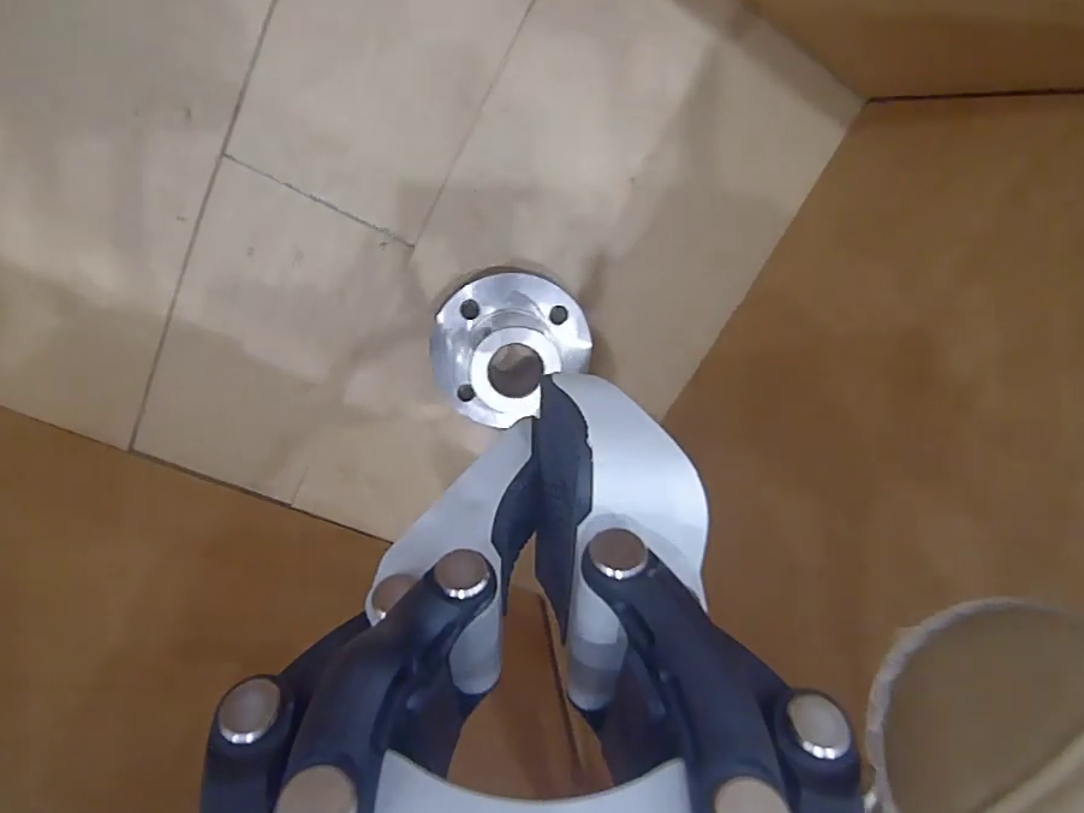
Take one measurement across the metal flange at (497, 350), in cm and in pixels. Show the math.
Real size ≈ 5.2 cm
Opposite edges: (450, 394), (564, 291)
Apparent size = sqrt((564 - 450)^2 + (394 - 291)^2) = 154 px
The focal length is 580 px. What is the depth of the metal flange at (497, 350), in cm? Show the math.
Depth = focal length * real size / apparent size = 580 * 5.2 / 154 = 19.6 cm
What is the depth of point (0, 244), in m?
0.169
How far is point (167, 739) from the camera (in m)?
0.136
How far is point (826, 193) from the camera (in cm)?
18.5
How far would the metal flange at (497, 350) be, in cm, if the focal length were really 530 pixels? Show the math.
Depth = focal length * real size / apparent size = 530 * 5.2 / 154 = 17.9 cm
